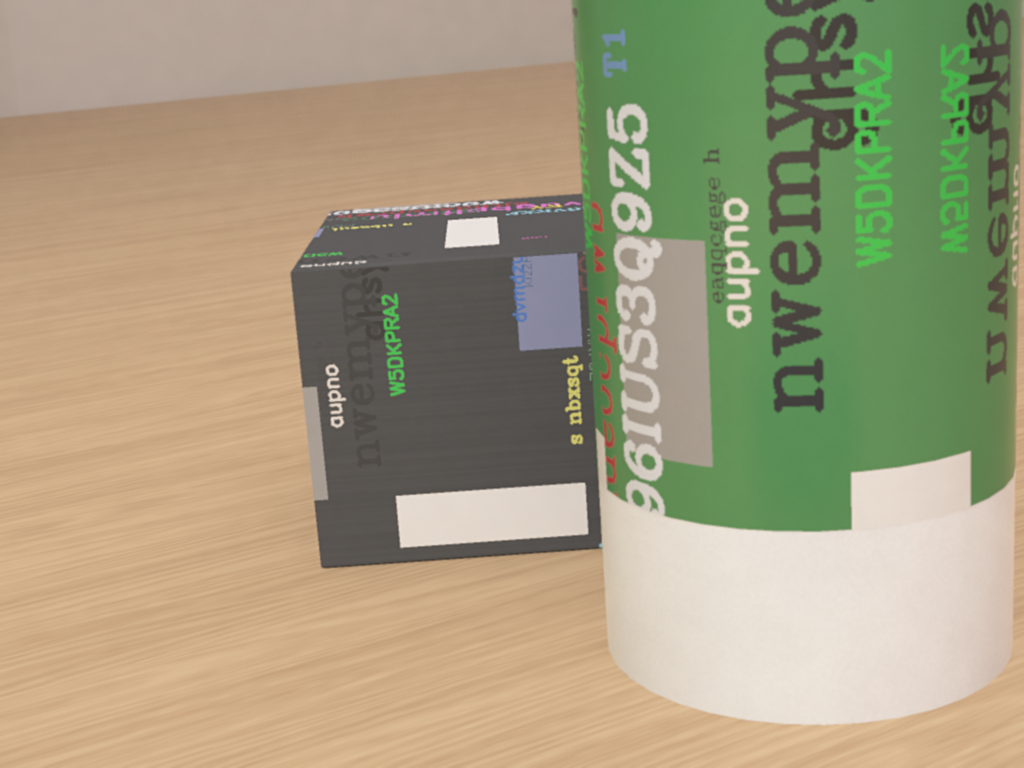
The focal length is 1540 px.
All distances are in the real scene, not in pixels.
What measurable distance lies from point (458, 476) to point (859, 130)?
16.0cm

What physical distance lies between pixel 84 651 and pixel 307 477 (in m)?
0.13

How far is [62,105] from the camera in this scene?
2475mm

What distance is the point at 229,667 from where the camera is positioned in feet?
1.14

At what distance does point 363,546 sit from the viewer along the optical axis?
400 millimetres

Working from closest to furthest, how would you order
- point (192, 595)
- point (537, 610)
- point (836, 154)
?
point (836, 154)
point (537, 610)
point (192, 595)

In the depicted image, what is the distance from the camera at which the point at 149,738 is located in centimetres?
31.5

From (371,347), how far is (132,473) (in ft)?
0.48

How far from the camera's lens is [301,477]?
0.48 meters

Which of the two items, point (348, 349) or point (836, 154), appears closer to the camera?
point (836, 154)

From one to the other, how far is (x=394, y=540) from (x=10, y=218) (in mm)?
860

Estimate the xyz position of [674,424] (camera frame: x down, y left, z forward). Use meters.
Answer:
(0.008, -0.031, 0.298)

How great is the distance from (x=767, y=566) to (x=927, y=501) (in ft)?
0.11

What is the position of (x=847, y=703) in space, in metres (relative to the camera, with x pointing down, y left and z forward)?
(0.062, -0.065, 0.300)

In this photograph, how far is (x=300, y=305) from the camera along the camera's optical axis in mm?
384

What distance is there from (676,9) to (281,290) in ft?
1.78

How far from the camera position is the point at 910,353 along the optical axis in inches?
11.19

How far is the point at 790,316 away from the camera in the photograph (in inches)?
11.08

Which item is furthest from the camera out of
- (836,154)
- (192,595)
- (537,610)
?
(192,595)

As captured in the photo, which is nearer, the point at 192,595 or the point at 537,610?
the point at 537,610

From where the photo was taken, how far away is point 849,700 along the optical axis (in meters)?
0.30

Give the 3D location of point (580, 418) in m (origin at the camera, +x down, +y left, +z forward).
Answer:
(0.009, -0.017, 0.393)
